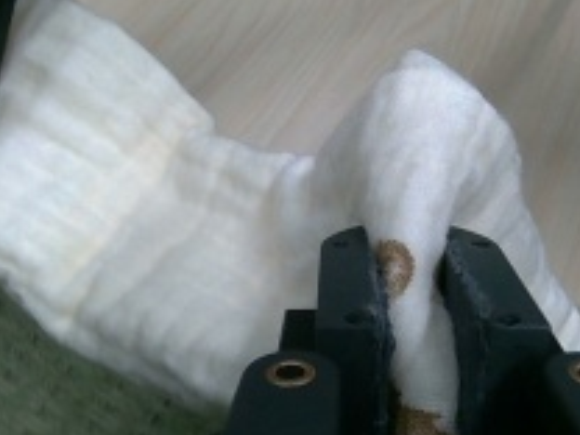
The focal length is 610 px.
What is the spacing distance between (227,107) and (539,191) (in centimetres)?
19.8

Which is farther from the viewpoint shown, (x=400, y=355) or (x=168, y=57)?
(x=168, y=57)

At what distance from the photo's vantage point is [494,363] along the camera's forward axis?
7.4 cm

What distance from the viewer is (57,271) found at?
13.9cm

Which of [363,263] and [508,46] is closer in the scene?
[363,263]

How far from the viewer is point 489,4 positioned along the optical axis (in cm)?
43.1

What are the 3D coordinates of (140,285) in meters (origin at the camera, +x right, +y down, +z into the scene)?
(-0.031, 0.015, 0.132)

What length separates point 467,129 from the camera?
11.9 cm

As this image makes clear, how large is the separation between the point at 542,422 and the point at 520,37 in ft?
1.302

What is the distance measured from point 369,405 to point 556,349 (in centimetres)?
2.5

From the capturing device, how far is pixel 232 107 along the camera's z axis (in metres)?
0.391

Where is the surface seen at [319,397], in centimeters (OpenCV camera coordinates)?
(0.3, 2.0, 6.6)

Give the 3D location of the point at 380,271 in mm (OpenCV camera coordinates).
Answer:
(15, 9, 97)

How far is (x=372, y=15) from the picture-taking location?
0.432 meters

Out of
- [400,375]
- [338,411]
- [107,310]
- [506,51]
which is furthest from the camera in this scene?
[506,51]

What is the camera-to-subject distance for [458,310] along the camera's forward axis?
0.087 m

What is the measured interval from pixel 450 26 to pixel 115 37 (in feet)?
1.030

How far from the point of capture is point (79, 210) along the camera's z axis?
0.486 feet

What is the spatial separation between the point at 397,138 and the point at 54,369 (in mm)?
246

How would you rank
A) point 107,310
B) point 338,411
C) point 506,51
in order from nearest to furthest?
point 338,411 → point 107,310 → point 506,51

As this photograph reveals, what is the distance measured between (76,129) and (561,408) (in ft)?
0.424

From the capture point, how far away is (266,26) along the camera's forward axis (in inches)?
16.96

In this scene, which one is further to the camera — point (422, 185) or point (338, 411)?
point (422, 185)
